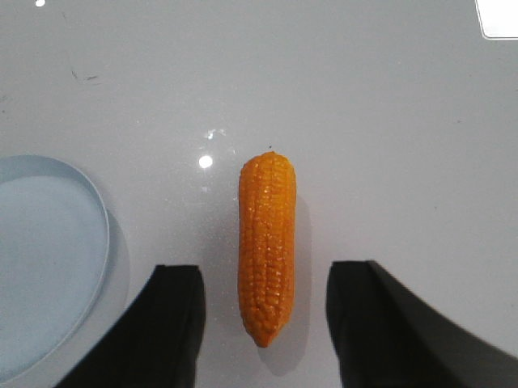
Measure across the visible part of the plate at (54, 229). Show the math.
Physical size ≈ 15.4 cm
Edge pixels: (54, 159), (54, 349)
Apparent size = 349 − 159 = 190 px
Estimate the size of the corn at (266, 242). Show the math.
Physical size ≈ 13.5 cm
Edge pixels: (266, 346), (267, 153)
Apparent size = √((267 − 266)² + (346 − 153)²) = 193 px
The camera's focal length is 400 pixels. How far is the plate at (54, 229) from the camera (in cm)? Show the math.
Distance = focal length × physical size ÷ apparent size = 400 × 15.4 ÷ 190 = 32.4 cm
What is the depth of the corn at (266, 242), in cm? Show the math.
Distance = focal length × physical size ÷ apparent size = 400 × 13.5 ÷ 193 = 28.0 cm
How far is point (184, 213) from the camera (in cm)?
33.2
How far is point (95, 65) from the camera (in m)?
0.412
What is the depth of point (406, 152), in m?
0.339
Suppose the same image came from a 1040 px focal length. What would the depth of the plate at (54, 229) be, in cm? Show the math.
Distance = focal length × physical size ÷ apparent size = 1040 × 15.4 ÷ 190 = 84.3 cm
